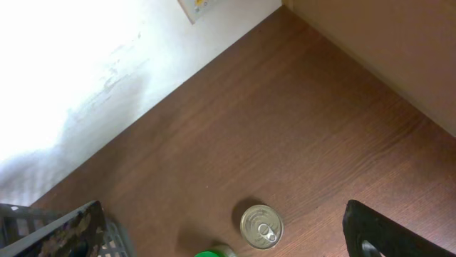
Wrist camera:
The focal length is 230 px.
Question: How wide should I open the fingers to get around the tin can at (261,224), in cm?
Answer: 7.5

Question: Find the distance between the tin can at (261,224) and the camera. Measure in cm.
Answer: 41.3

